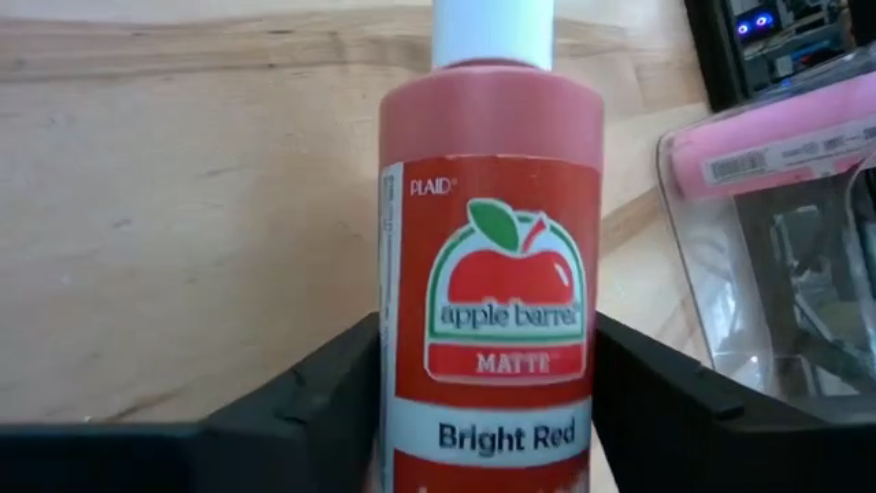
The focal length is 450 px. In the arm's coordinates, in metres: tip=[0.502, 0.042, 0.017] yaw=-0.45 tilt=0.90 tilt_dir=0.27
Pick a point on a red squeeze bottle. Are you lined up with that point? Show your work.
Red squeeze bottle: pixel (494, 274)
Spot straight below the gripper: (399, 329)
Gap right in the picture ≈ -0.027 m (measured in the arm's xy plane; from this camera angle, the point appears right of the landing spot)
Gap up in the picture ≈ 0.008 m
Picture right, in the arm's axes = (cos(yaw), sin(yaw)) = (cos(-0.45), sin(-0.45)) = (0.900, -0.435)
Picture up, in the arm's axes = (-sin(yaw), cos(yaw)) = (0.435, 0.900)
Move = gap right · picture right + gap up · picture up = -0.027 · (0.900, -0.435) + 0.008 · (0.435, 0.900) = (-0.021, 0.019) m
Target = tip + move = (0.502, 0.042) + (-0.021, 0.019) = (0.481, 0.061) m
Distance to move = √((-0.021)² + 0.019²) = 0.028 m
Lined up (within 0.02 m)? 0.028 ≥ 0.02, so no
